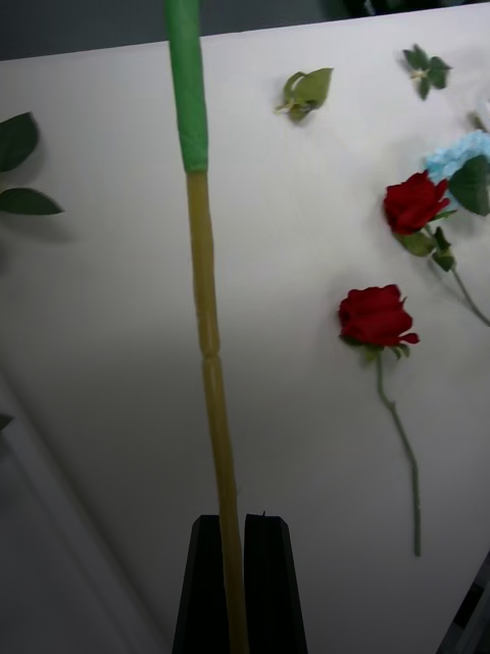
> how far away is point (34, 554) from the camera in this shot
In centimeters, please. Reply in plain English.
Relative to the camera, point (34, 554) sits at a depth of 27.7 cm.
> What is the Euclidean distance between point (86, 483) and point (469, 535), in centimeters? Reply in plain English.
The real-world distance between point (86, 483) and point (469, 535) is approximately 44.8 cm.
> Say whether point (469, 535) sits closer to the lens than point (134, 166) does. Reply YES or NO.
NO
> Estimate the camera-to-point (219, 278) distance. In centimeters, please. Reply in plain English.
Point (219, 278) has a depth from the camera of 41.0 cm.
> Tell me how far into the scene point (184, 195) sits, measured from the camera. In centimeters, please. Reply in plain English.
The camera sees point (184, 195) at a depth of 41.7 cm.
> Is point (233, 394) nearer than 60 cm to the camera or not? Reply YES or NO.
YES
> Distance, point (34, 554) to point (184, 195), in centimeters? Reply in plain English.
Between point (34, 554) and point (184, 195), the distance is 33.8 cm.
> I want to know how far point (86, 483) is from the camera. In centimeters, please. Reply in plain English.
Point (86, 483) has a depth from the camera of 31.0 cm.
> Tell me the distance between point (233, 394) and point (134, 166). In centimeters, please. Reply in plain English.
As the crow flies, point (233, 394) to point (134, 166) is 24.8 cm.
